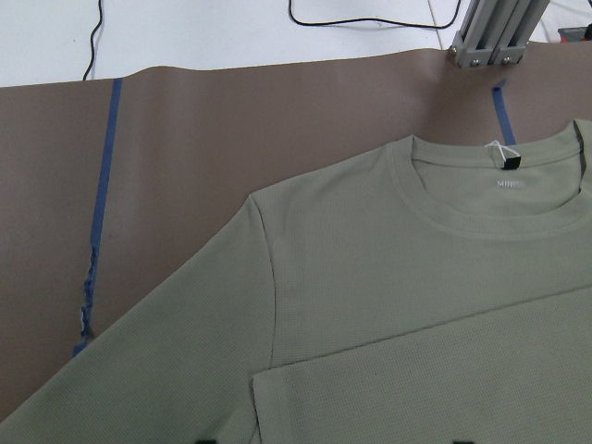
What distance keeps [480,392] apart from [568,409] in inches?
2.48

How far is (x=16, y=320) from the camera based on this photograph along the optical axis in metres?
0.365

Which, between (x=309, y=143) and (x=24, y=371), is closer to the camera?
(x=24, y=371)

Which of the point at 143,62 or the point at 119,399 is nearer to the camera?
the point at 119,399

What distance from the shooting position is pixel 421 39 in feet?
2.047

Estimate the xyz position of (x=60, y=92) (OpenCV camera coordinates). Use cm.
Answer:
(-26.0, -14.0, 46.9)

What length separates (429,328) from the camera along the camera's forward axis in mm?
344

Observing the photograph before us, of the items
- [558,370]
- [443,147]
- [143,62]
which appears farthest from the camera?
[143,62]

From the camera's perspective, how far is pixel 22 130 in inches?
17.71

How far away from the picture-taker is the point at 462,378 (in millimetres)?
327

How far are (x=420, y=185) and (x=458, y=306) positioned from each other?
0.381 ft

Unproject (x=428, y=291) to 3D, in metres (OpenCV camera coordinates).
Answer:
(0.110, 0.060, 0.358)

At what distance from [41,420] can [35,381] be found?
31mm

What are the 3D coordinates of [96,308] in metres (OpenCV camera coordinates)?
(-0.172, 0.075, 0.367)

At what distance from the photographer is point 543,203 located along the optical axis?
1.268ft

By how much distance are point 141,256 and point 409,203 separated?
248mm

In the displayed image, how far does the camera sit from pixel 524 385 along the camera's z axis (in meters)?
0.322

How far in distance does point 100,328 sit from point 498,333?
32.5 centimetres

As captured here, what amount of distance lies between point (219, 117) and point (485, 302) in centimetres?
30.8

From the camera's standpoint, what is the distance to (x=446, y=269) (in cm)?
36.5

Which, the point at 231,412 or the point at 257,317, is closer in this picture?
the point at 231,412

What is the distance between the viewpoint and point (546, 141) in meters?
0.415

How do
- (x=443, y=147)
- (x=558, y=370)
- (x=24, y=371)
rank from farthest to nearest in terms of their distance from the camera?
(x=443, y=147), (x=24, y=371), (x=558, y=370)
